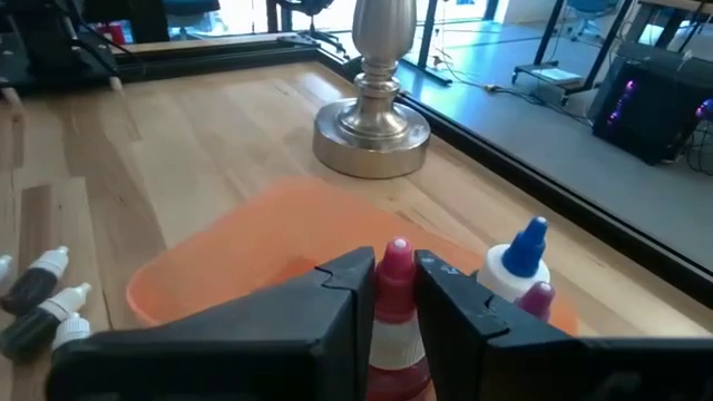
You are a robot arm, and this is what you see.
Q1. Tell me: is the tray at 240,262 closer to or farther from the camera than the purple cap at 537,300?
A1. Farther

Q2. The blue-capped bottle at 518,262 stays put while the red-capped bottle at 392,301 is moved to it. Is that move closer to the camera or farther from the camera?
A2. Farther

Q3. In the picture, is the blue-capped bottle at 518,262 further left or further right than the red-capped bottle at 392,301?
A3. Right

Q4. right or left: where does the tray at 240,262 have to go to get to the red-capped bottle at 392,301?
A4. Right

Q5. Which way, left or right, should the purple cap at 537,300 be dragged across the image to reach the tray at 240,262?
A5. Left

